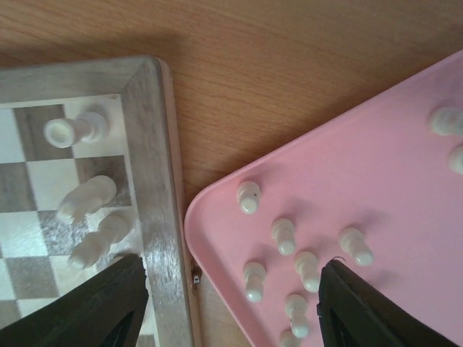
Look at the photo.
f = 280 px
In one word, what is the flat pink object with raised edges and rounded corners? Tray
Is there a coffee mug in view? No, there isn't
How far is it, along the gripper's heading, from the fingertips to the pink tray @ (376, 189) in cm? About 8.7 cm.
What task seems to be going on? Moving small white game pieces
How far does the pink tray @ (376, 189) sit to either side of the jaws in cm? Should be 8.9 cm right.
